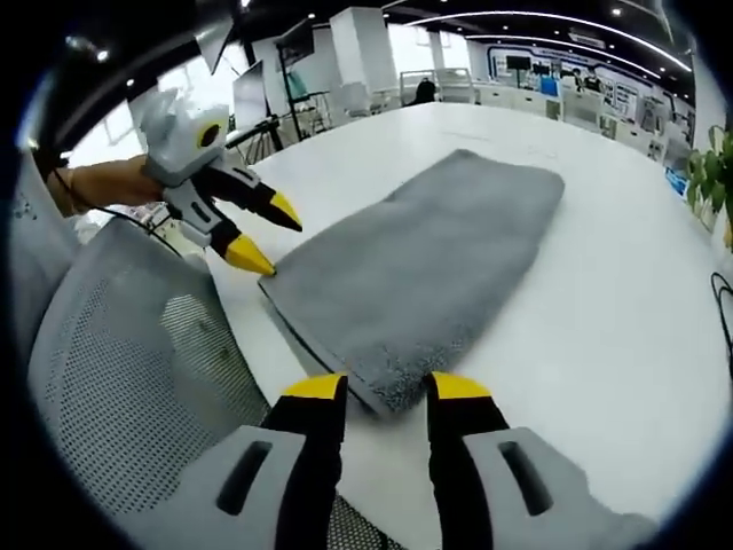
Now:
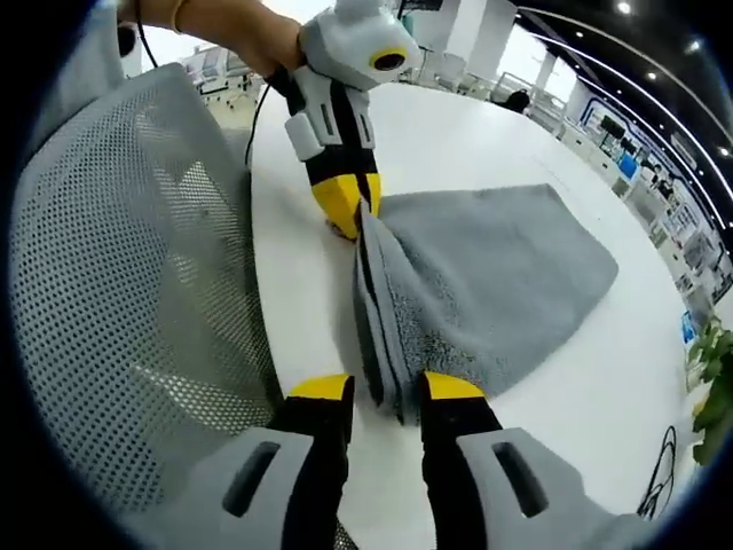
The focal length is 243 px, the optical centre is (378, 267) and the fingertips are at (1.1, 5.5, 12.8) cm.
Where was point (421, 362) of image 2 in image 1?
[371, 369]
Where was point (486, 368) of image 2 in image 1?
[441, 347]
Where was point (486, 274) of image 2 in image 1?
[412, 259]
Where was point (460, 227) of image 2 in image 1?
[376, 234]
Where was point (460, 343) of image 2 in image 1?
[398, 335]
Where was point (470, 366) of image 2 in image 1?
[422, 352]
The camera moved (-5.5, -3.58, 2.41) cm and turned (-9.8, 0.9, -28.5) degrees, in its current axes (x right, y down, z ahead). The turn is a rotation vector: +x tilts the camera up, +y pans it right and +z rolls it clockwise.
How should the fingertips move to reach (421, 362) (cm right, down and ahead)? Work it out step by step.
Match in image 1: (371, 369)
Lens distortion: small
With the camera's turn undone = (371, 369) rotated by (9.8, -0.9, 28.5) degrees = (332, 309)
Shift in x = 332 - 421 = -89 px
Pixels from centre = 332 - 378 = -46 px
Depth = (focal length * move right - pixels from centre * move ahead) / shift = (243 * (-5.5) - (-46) * 2.41) / (-89) = (-1336.5 - (-110.86)) / (-89) = -1225.64 / (-89) = 13.8 cm
Right of the camera: about 2.6 cm
Down from the camera: about 5.8 cm
From the fingertips = (right, down, depth) - fingertips = (2.6, 5.8, 13.8) - (1.1, 5.5, 12.8) = (1.5, 0.3, 1.0) cm
Is that point where the fingertips would close? maybe
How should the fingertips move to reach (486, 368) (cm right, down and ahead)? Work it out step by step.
Match in image 1: (441, 347)
Lens distortion: too large to triangulate
Estimated depth: about 13.5 cm
Right of the camera: about 6.9 cm
Down from the camera: about 6.5 cm
From the fingertips = (right, down, depth) - fingertips = (6.9, 6.5, 13.5) - (1.1, 5.5, 12.8) = (5.8, 1.0, 0.7) cm
Is that point where the fingertips would close? no
